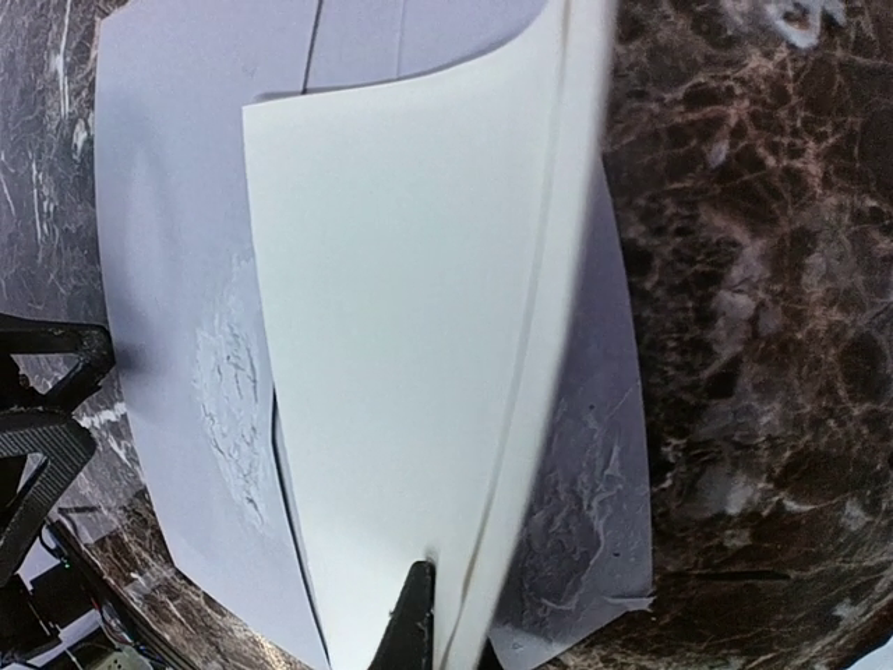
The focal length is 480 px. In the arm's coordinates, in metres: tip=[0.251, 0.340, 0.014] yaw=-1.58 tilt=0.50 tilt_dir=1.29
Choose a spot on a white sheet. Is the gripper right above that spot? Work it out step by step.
White sheet: pixel (420, 203)
Going straight down, the gripper lands at: (441, 571)
Gap right in the picture ≈ -0.003 m
Gap up in the picture ≈ 0.076 m
Picture right, in the arm's axes = (cos(yaw), sin(yaw)) = (cos(-1.58), sin(-1.58)) = (-0.009, -1.000)
Picture up, in the arm's axes = (-sin(yaw), cos(yaw)) = (1.000, -0.009)
Move = gap right × picture right + gap up × picture up = -0.003 × (-0.009, -1.000) + 0.076 × (1.000, -0.009) = (0.076, 0.002) m
Target = tip + move = (0.251, 0.340) + (0.076, 0.002) = (0.327, 0.342) m
Distance to move = √(0.076² + 0.002²) = 0.076 m
Lined up (within 0.02 m)? 0.076 ≥ 0.02, so no
